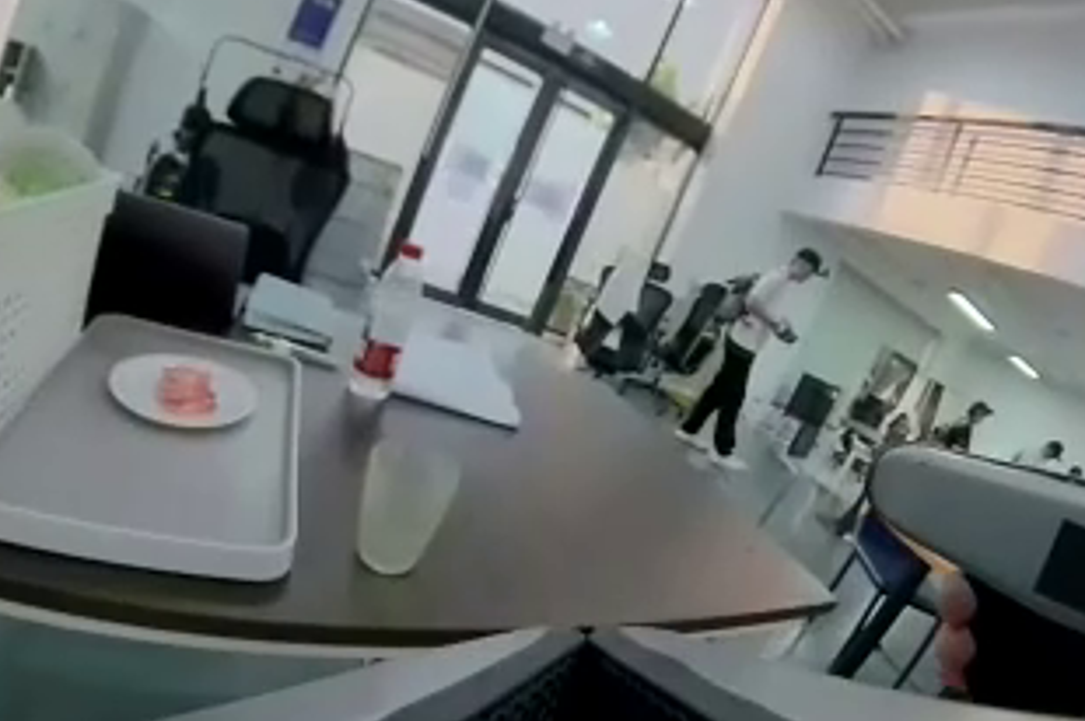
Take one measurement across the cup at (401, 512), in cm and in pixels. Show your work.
True span ≈ 7.0 cm
Opposite edges: (360, 498), (439, 526)
Apparent span = √((439 − 360)² + (526 − 498)²) = 84 px
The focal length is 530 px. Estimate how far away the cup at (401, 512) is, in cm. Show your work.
Distance = focal length × true span ÷ apparent span = 530 × 7.0 ÷ 84 = 44.2 cm
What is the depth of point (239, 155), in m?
1.40
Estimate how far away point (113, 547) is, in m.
0.29
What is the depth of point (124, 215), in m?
0.52
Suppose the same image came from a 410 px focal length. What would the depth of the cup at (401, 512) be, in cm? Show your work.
Distance = focal length × true span ÷ apparent span = 410 × 7.0 ÷ 84 = 34.2 cm
